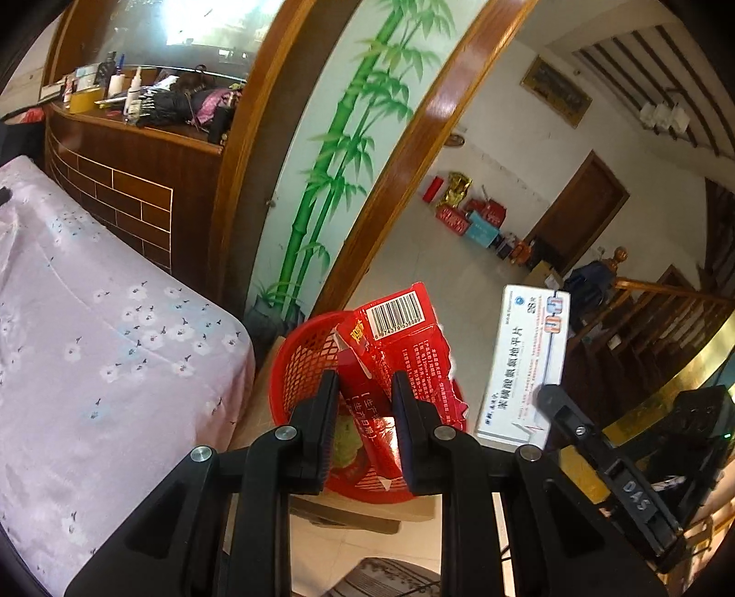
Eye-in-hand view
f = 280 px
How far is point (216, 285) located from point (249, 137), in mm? I'd say 326 millimetres.
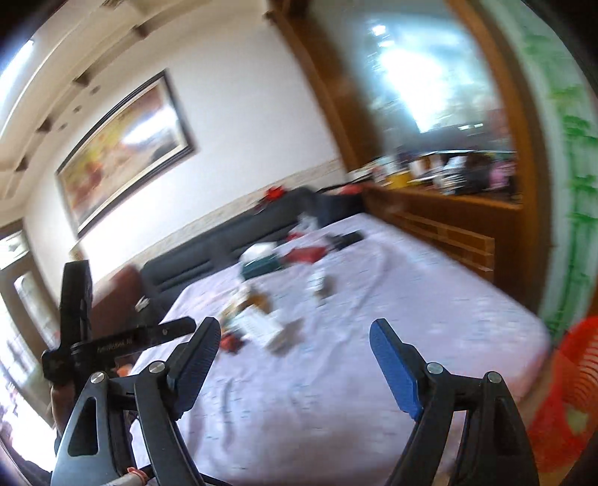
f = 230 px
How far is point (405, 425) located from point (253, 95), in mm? I'd say 2188 millimetres.
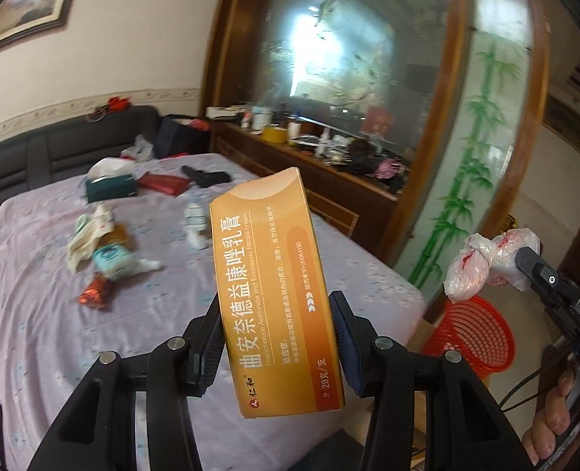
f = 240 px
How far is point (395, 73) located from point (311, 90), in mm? I'd say 395 millimetres.
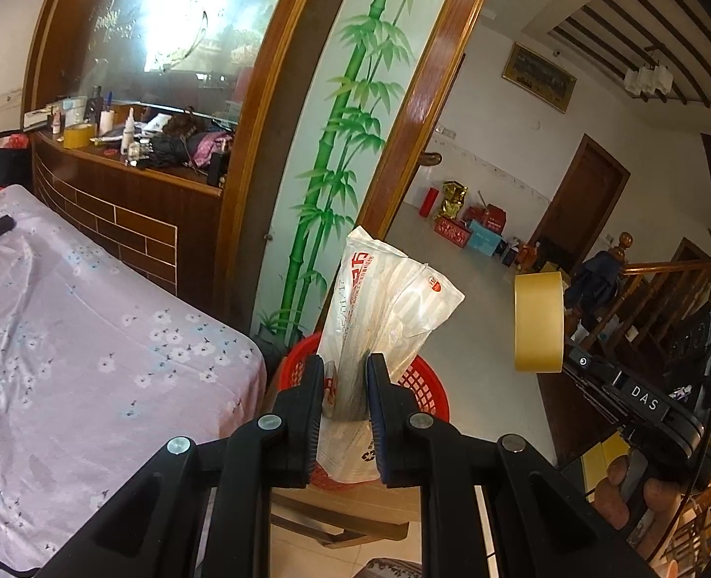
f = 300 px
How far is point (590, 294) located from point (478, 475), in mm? I'd say 2448 millimetres.
